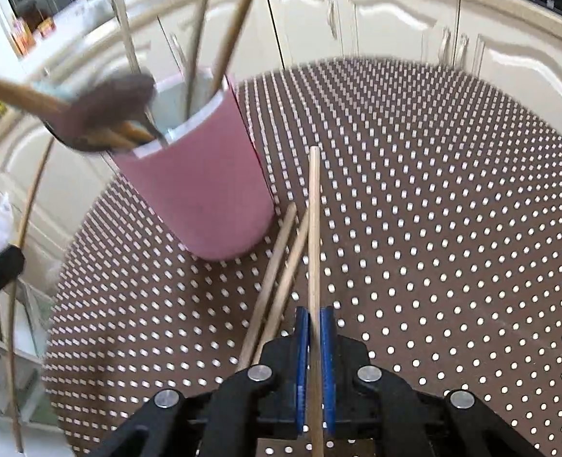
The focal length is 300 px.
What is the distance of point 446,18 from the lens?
1.427 ft

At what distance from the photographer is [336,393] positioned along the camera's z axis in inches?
2.68

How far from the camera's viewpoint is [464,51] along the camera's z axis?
456mm

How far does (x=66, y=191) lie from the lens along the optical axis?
2.879ft

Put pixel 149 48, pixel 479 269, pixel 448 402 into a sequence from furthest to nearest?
pixel 149 48 > pixel 479 269 > pixel 448 402

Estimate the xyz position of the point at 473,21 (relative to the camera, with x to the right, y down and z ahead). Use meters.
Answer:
(0.359, -0.418, 0.386)

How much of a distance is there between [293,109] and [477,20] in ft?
1.527

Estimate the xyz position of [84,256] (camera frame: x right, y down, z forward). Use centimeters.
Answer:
(-19.8, 2.5, 25.2)

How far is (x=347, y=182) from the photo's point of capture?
0.741ft

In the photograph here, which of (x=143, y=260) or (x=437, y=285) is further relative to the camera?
(x=143, y=260)

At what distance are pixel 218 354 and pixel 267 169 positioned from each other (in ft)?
0.499

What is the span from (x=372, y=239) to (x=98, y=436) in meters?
0.254

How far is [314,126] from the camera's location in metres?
0.270

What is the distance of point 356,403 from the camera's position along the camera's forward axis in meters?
0.064

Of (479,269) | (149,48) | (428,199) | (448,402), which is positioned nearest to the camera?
(448,402)

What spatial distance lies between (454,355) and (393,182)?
13.3cm

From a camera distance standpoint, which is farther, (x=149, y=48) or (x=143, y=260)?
(x=149, y=48)

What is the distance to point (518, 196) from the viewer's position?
0.181 m

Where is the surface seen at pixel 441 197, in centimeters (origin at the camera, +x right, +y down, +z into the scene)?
(11.8, -2.4, 19.7)

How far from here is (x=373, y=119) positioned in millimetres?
261

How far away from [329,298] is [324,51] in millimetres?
934

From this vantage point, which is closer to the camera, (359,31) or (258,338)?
(258,338)

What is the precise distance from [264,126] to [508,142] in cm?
24.3
